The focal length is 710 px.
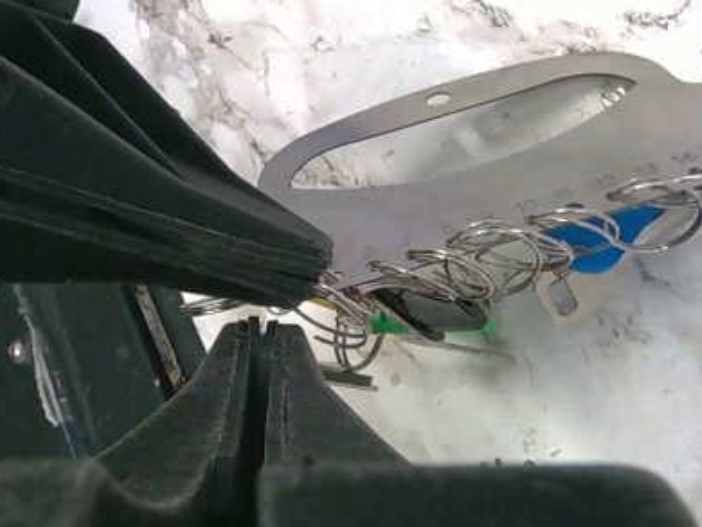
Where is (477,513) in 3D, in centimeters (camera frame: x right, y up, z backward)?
(0.6, -1.1, -3.2)

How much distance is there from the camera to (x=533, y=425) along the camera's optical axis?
0.732 ft

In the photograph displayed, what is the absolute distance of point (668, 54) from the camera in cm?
21.5

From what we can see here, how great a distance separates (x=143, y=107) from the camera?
0.503 ft

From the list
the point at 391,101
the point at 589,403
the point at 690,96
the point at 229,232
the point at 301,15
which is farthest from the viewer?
the point at 301,15

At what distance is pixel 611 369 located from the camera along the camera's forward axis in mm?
213

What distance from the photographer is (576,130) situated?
0.645 ft

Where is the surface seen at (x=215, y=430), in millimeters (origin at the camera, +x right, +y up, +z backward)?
(-17, -21, -87)

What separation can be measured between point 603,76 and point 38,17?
16.5 cm

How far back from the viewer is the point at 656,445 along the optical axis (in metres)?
0.20

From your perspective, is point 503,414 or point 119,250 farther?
point 503,414

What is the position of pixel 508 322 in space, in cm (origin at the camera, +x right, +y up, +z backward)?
(5.0, -1.9, -23.1)

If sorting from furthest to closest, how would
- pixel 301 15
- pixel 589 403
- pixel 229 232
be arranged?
pixel 301 15 > pixel 589 403 > pixel 229 232

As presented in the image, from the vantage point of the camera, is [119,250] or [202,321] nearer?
[119,250]

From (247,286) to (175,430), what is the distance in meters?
0.06

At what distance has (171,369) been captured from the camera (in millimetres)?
312

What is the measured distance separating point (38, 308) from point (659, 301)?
0.29 metres

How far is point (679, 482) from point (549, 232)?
0.08 meters

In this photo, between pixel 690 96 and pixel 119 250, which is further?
pixel 690 96

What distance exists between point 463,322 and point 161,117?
3.54 inches

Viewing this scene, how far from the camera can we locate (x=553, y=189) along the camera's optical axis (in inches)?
7.13

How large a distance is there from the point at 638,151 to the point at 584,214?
0.96 inches

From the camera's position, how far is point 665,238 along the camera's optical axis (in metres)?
0.18
